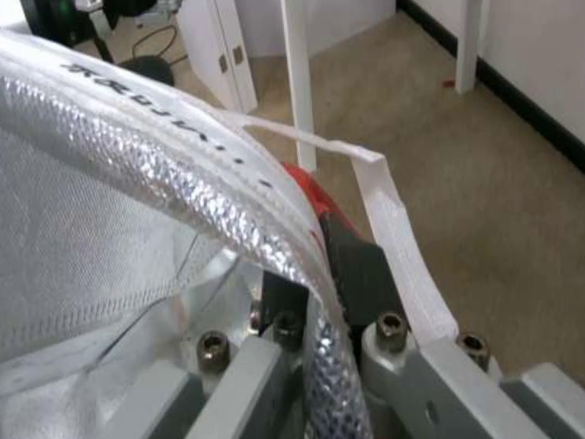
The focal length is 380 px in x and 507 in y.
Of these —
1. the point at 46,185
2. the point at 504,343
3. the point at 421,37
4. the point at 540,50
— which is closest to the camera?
the point at 46,185

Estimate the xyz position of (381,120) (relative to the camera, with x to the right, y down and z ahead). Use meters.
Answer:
(0.266, -0.222, 1.150)

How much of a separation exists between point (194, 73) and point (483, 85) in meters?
1.017

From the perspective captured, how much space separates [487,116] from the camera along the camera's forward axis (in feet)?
3.499

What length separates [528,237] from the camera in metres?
0.854

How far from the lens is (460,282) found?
32.53 inches

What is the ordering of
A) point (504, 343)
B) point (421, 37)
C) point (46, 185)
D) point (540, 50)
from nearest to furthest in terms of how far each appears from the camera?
point (46, 185)
point (504, 343)
point (540, 50)
point (421, 37)

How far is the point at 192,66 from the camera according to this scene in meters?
1.448

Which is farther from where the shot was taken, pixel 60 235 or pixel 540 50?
pixel 540 50

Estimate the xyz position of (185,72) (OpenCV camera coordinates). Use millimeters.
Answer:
(-423, -434, 1485)

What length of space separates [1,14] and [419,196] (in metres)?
0.880

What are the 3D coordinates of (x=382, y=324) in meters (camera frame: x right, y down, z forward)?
(0.022, 0.020, 0.095)

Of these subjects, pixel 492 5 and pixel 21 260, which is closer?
pixel 21 260

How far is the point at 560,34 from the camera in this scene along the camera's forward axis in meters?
0.870

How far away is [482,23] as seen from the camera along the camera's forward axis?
3.565 ft

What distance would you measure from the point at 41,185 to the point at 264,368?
0.405 feet

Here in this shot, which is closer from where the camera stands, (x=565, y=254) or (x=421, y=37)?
(x=565, y=254)

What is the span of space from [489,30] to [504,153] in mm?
284

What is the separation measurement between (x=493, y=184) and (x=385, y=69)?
48.8 centimetres

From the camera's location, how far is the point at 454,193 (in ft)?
3.141

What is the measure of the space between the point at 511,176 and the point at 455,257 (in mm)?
245

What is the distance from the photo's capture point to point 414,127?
110.8 centimetres

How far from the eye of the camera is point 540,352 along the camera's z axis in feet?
2.360
